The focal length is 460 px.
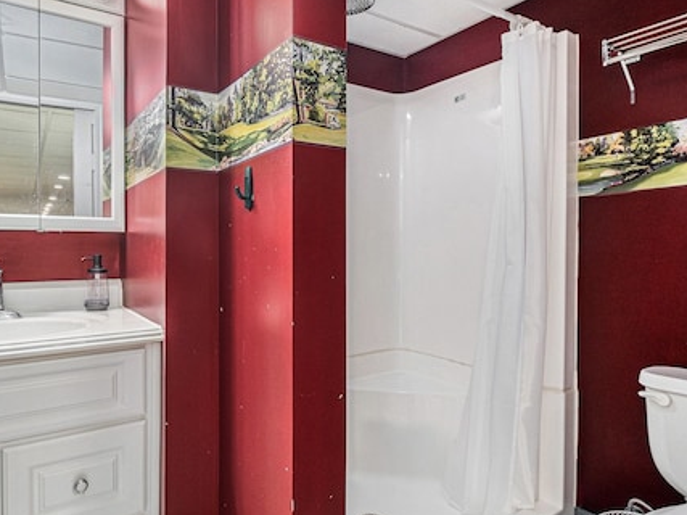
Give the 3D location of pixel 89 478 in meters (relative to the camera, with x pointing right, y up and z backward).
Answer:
(-0.67, -0.58, -1.15)

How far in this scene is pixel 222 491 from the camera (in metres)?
1.33

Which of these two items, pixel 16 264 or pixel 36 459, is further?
pixel 16 264

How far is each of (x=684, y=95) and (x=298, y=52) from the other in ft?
4.58

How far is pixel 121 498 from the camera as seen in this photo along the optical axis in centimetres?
120

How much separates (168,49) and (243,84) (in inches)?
10.3

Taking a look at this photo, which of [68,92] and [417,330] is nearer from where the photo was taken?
[68,92]

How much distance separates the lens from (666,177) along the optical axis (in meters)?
1.72

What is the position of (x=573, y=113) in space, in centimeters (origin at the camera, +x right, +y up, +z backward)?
(89, 57, -192)

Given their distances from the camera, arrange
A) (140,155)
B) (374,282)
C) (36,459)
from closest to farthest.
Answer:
1. (36,459)
2. (140,155)
3. (374,282)

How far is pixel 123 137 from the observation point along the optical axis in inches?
64.3

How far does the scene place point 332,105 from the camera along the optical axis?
109 cm

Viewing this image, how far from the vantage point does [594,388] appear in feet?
6.31

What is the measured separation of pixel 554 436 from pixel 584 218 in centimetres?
87

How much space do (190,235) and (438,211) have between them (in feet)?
5.06

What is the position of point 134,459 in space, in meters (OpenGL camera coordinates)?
(-0.58, -0.55, -1.21)

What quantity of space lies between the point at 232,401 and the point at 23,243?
3.18 feet

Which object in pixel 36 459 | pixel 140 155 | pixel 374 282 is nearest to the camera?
pixel 36 459

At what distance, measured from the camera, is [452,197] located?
2.44 meters

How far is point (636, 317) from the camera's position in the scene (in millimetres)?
1807

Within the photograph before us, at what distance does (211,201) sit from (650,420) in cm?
151

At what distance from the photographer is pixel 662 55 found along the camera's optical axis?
1.72 metres

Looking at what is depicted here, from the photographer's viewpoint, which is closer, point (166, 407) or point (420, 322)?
point (166, 407)
